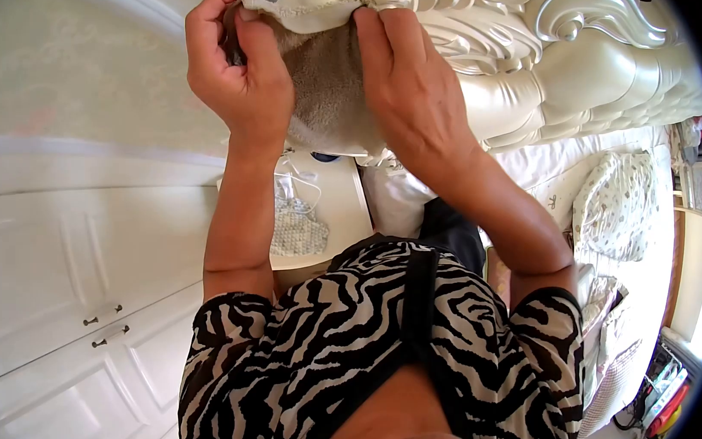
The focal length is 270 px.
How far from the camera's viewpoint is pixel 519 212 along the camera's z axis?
217mm

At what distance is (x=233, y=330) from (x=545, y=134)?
0.77 m

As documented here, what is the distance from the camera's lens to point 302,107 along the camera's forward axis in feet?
0.88

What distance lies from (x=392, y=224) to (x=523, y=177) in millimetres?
536

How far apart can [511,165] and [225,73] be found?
0.96 m

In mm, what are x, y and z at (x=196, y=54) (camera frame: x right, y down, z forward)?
(-87, -98, 113)

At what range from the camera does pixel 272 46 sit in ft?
0.44

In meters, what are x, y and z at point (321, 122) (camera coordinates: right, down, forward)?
(-0.035, -0.121, 0.313)

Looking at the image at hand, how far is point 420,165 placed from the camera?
195mm

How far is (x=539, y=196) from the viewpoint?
825 millimetres

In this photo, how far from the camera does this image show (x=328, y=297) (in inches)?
10.38

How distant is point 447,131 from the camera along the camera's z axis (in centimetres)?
17.1

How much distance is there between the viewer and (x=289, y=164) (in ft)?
2.93

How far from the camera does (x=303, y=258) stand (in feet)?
2.92

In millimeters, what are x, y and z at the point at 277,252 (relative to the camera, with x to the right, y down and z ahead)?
(-258, 117, 906)

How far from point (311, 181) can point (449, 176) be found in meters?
0.72
